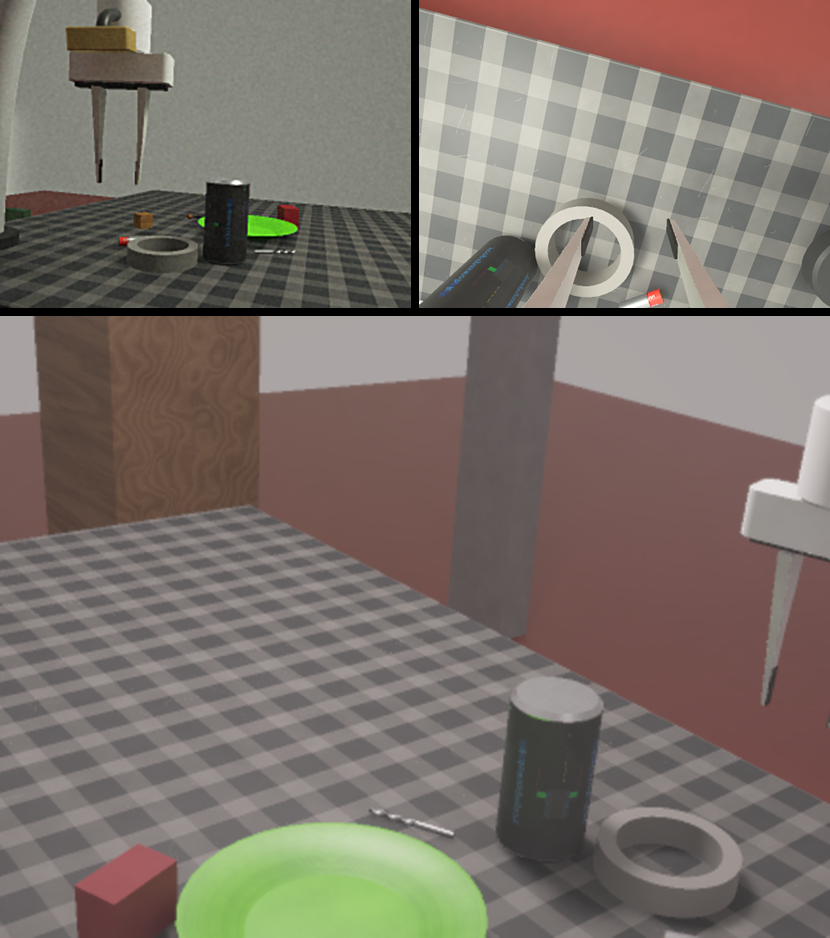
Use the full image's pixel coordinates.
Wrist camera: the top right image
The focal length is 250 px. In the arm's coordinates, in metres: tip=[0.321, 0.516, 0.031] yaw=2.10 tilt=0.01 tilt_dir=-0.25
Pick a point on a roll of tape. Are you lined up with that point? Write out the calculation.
Roll of tape: at (600, 214)
Where the gripper would land: (631, 173)
Error right in the image ≈ -0.029 m
Error up in the image ≈ -0.036 m
Image right, in the arm's axes = (cos(yaw), sin(yaw)) = (cos(2.10), sin(2.10)) = (-0.505, 0.863)
Image up, in the arm's axes = (-sin(yaw), cos(yaw)) = (-0.863, -0.505)
Move = error right * image right + error up * image up = -0.029 * (-0.505, 0.863) + (-0.036) * (-0.863, -0.505) = (0.046, -0.007) m
Target = tip + move = (0.321, 0.516) + (0.046, -0.007) = (0.367, 0.509) m
Distance to move = sqrt(0.046^2 + (-0.007)^2) = 0.047 m
Lined up (within 0.02 m)? 0.047 >= 0.02, so no
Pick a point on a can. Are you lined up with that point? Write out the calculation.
Can: at (489, 277)
Where the gripper would land: (631, 173)
Error right in the image ≈ -0.119 m
Error up in the image ≈ -0.077 m
Image right, in the arm's axes = (cos(yaw), sin(yaw)) = (cos(2.10), sin(2.10)) = (-0.505, 0.863)
Image up, in the arm's axes = (-sin(yaw), cos(yaw)) = (-0.863, -0.505)
Move = error right * image right + error up * image up = -0.119 * (-0.505, 0.863) + (-0.077) * (-0.863, -0.505) = (0.127, -0.064) m
Target = tip + move = (0.321, 0.516) + (0.127, -0.064) = (0.448, 0.452) m
Distance to move = sqrt(0.127^2 + (-0.064)^2) = 0.142 m
Lined up (within 0.02 m)? 0.142 >= 0.02, so no
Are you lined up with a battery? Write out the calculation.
Battery: at (644, 300)
Where the gripper would land: (631, 173)
Error right in the image ≈ 0.018 m
Error up in the image ≈ -0.141 m
Image right, in the arm's axes = (cos(yaw), sin(yaw)) = (cos(2.10), sin(2.10)) = (-0.505, 0.863)
Image up, in the arm's axes = (-sin(yaw), cos(yaw)) = (-0.863, -0.505)
Move = error right * image right + error up * image up = 0.018 * (-0.505, 0.863) + (-0.141) * (-0.863, -0.505) = (0.113, 0.087) m
Target = tip + move = (0.321, 0.516) + (0.113, 0.087) = (0.434, 0.603) m
Distance to move = sqrt(0.113^2 + 0.087^2) = 0.143 m
Lined up (within 0.02 m)? 0.143 >= 0.02, so no
